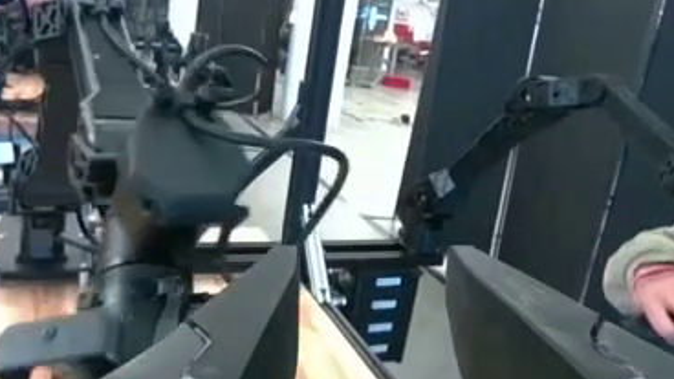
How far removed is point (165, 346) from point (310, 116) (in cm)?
82.1

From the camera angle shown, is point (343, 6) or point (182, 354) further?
point (343, 6)

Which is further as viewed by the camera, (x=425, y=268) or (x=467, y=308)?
(x=425, y=268)

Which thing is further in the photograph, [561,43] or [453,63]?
[453,63]

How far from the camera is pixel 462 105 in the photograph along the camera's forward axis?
10.168ft

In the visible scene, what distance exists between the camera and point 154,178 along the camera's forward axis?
1.053 ft

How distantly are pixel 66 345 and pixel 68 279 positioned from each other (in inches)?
22.20

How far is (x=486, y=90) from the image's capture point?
300.4 cm

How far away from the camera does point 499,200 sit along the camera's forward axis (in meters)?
3.151

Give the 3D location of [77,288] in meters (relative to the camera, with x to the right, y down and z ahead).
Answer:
(-0.345, 0.131, 0.787)

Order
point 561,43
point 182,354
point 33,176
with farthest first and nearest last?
point 561,43 → point 33,176 → point 182,354

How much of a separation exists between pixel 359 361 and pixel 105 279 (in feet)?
1.480

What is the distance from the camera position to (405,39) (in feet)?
15.948

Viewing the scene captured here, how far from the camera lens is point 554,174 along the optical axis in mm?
2694

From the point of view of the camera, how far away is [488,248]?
323.0 centimetres

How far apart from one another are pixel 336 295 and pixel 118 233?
0.604 m

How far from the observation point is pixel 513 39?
2879 millimetres

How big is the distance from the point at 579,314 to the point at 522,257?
3010mm

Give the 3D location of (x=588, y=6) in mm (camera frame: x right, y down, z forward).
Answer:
(1044, -761, 2442)

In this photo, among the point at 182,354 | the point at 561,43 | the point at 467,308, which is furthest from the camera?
the point at 561,43

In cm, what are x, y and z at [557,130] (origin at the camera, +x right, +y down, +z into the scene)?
(99.4, -26.6, 267.6)

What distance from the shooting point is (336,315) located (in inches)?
32.69

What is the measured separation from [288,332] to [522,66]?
298.5cm
